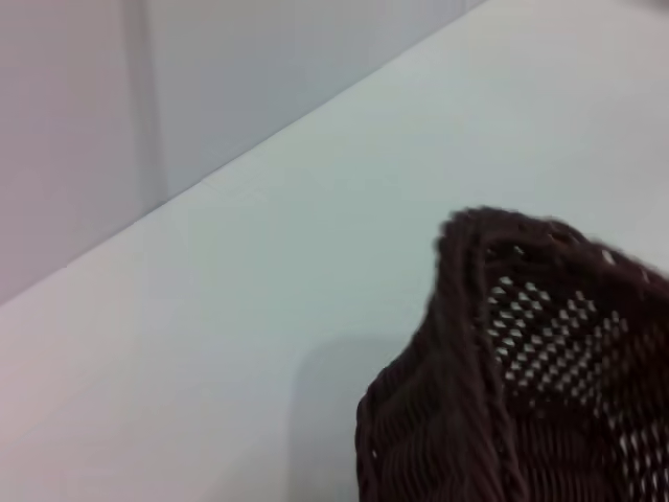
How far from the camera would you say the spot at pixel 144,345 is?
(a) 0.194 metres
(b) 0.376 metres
(b)

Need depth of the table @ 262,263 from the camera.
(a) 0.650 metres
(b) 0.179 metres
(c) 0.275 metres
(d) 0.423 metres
(d)

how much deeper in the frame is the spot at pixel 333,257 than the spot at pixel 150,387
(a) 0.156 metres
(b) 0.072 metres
(b)

